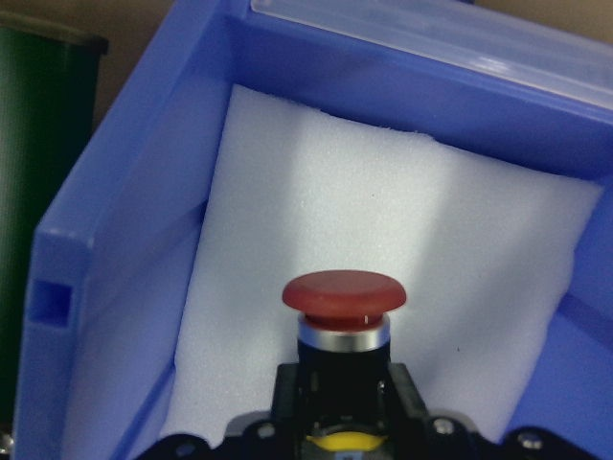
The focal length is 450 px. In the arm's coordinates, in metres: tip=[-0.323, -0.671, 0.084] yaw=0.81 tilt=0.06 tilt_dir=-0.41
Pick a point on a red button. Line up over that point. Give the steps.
Red button: pixel (337, 299)
Where the gripper would land: (341, 391)
Gap right in the image ≈ -0.001 m
Gap up in the image ≈ 0.039 m
Image right, in the arm's axes = (cos(yaw), sin(yaw)) = (cos(0.81), sin(0.81)) = (0.689, 0.724)
Image up, in the arm's axes = (-sin(yaw), cos(yaw)) = (-0.724, 0.689)
Move = gap right × image right + gap up × image up = -0.001 × (0.689, 0.724) + 0.039 × (-0.724, 0.689) = (-0.029, 0.026) m
New position = tip + move = (-0.323, -0.671) + (-0.029, 0.026) = (-0.352, -0.645) m
Length of the move = √((-0.029)² + 0.026²) = 0.039 m
Lined up already (within 0.02 m)? 0.039 ≥ 0.02, so no
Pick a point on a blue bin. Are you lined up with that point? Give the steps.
Blue bin: pixel (501, 86)
Where the gripper would land: (341, 391)
Gap right in the image ≈ 0.060 m
Gap up in the image ≈ 0.107 m
Image right, in the arm's axes = (cos(yaw), sin(yaw)) = (cos(0.81), sin(0.81)) = (0.689, 0.724)
Image up, in the arm's axes = (-sin(yaw), cos(yaw)) = (-0.724, 0.689)
Move = gap right × image right + gap up × image up = 0.060 × (0.689, 0.724) + 0.107 × (-0.724, 0.689) = (-0.036, 0.117) m
New position = tip + move = (-0.323, -0.671) + (-0.036, 0.117) = (-0.359, -0.554) m
Length of the move = √((-0.036)² + 0.117²) = 0.122 m
Lined up (within 0.02 m)? 0.122 ≥ 0.02, so no
